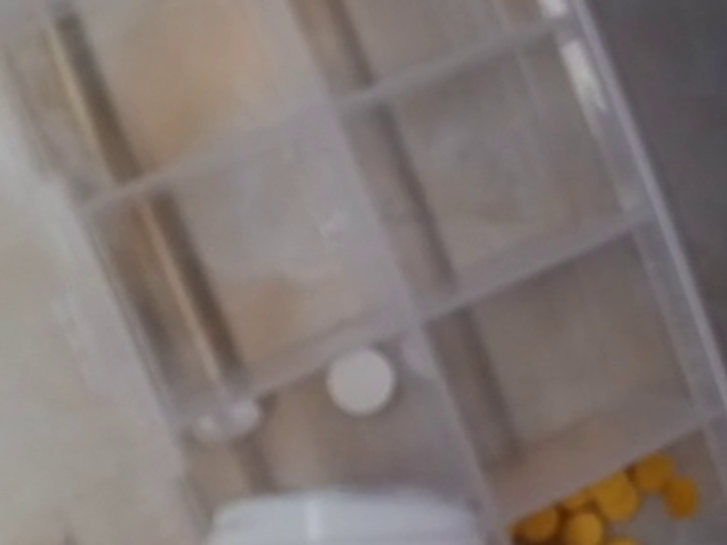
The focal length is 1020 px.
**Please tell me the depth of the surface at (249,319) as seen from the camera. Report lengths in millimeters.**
127

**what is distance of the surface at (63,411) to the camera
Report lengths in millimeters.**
122

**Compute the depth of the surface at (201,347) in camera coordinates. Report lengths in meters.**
0.126

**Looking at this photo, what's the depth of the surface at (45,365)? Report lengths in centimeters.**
12.1

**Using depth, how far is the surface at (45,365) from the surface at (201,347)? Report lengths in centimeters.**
1.9

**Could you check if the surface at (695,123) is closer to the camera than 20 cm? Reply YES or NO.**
YES

